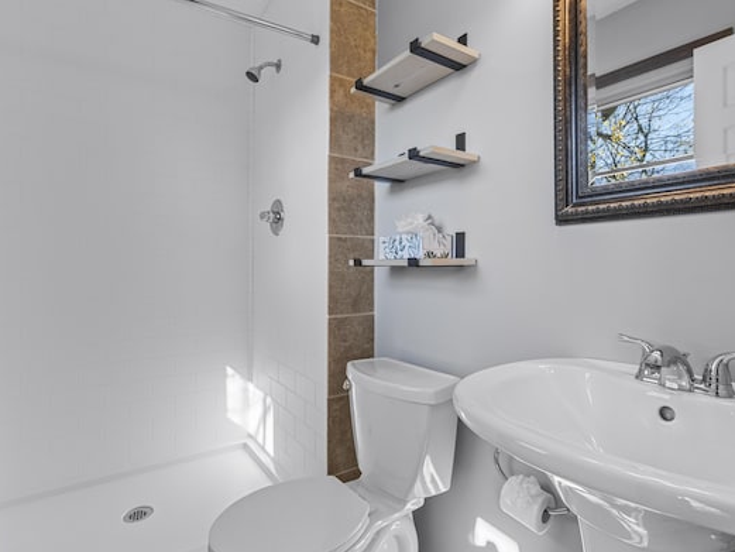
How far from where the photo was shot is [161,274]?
217 cm

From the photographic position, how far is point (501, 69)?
119 centimetres

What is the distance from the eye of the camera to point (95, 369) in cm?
202

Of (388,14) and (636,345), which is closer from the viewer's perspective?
(636,345)

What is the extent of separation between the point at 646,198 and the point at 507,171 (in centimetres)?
38

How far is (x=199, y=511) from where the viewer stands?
1851 millimetres

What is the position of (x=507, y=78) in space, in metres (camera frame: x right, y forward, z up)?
(0.40, 1.17, 0.57)

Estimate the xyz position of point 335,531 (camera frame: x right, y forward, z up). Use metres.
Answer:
(-0.09, 1.11, -0.68)

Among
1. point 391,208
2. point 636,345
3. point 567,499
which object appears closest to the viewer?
point 567,499

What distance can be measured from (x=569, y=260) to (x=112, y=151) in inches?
82.7

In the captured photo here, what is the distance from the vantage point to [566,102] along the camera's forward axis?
101 cm

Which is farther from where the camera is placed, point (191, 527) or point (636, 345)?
point (191, 527)

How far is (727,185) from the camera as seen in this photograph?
0.77 metres

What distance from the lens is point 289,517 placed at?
1.17 meters

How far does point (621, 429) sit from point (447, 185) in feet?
2.81

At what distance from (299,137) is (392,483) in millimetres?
1420

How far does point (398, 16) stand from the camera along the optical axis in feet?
5.21

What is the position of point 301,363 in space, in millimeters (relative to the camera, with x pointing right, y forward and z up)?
(-292, 1823, -383)

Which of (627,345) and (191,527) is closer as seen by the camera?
(627,345)

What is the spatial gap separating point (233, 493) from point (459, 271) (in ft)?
5.09

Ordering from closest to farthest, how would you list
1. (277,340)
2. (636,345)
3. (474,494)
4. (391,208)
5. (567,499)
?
(567,499)
(636,345)
(474,494)
(391,208)
(277,340)

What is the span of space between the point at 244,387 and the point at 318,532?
1.42 metres

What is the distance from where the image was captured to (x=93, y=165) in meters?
1.98
